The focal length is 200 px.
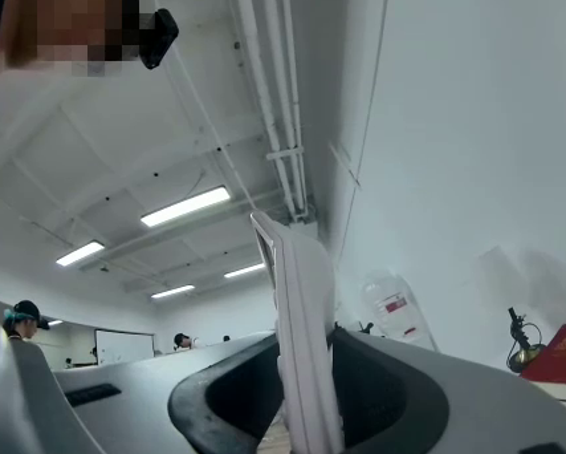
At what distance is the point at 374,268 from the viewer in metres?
1.83

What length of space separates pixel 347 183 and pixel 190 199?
182.4 cm

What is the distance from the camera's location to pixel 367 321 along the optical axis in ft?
8.85

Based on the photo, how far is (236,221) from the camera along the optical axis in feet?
12.62

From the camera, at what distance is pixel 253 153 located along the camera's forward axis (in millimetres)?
2954

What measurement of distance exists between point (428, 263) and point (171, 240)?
13.716 ft

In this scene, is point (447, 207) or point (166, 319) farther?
point (166, 319)

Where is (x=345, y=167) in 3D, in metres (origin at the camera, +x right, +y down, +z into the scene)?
(0.584, -0.571, 1.812)

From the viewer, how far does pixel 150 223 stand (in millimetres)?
2473

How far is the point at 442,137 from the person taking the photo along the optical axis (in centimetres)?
60.5

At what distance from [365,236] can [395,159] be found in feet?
3.30

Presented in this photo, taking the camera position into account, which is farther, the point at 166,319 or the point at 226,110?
the point at 166,319

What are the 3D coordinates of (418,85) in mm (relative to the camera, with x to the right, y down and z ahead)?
(548, -613, 626)

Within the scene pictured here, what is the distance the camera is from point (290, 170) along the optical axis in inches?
94.59

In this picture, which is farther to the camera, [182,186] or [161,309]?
[161,309]

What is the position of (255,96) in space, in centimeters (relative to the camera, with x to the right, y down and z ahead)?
(-33.3, -137.7, 194.0)

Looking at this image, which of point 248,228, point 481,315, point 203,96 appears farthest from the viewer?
point 248,228

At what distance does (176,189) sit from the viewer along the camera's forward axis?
3.13m

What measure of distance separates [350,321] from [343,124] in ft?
12.55

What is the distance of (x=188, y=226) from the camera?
11.942 ft

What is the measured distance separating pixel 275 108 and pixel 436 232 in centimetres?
159.5

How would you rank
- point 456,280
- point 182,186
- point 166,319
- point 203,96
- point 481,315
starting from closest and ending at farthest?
point 481,315, point 456,280, point 203,96, point 182,186, point 166,319

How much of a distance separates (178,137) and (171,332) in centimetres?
488.8
